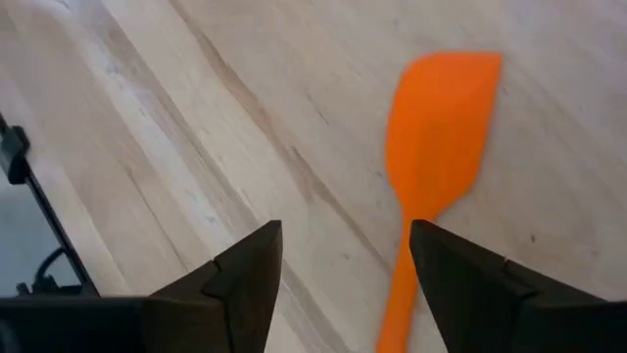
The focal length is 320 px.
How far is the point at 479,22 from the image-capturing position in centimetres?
12.3

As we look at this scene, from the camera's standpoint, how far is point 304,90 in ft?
0.527

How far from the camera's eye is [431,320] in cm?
14.5

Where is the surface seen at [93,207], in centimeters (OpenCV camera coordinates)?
(-18.3, 2.4, 26.0)

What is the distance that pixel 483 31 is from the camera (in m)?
0.123

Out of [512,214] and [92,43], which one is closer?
[512,214]

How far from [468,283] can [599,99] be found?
3.57 inches

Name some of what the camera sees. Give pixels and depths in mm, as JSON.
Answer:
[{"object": "orange spatula", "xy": [438, 137], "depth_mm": 133}]

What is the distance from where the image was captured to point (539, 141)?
11.9cm

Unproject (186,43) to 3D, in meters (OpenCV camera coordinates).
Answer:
(-0.079, -0.082, 0.193)

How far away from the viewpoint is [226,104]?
0.184 meters

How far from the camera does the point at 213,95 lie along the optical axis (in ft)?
0.616

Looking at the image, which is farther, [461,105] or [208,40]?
[208,40]

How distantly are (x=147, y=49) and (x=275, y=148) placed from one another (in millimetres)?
120

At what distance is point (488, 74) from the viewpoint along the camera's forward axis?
123mm

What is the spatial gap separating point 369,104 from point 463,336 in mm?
102

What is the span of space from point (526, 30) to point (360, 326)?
14.9 cm

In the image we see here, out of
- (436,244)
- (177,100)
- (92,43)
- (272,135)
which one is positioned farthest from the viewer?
(92,43)
